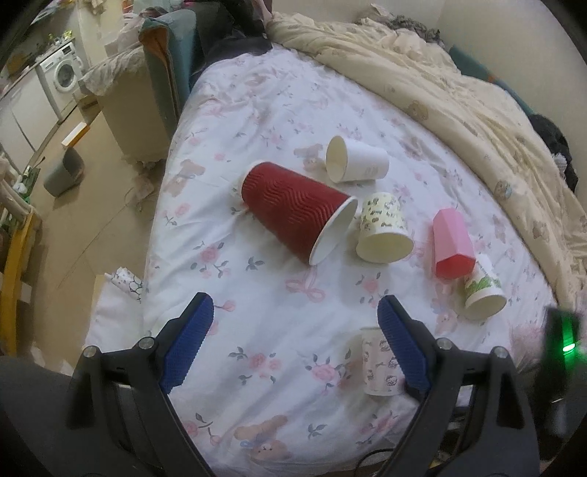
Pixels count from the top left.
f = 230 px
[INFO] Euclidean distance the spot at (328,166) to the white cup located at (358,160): 0.056 metres
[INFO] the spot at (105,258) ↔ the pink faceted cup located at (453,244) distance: 1.107 metres
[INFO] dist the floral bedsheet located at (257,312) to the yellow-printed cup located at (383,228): 0.164 metres
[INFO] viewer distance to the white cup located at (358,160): 0.292 metres
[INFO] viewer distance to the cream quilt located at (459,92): 0.562 metres
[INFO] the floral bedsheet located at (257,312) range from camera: 0.223 metres
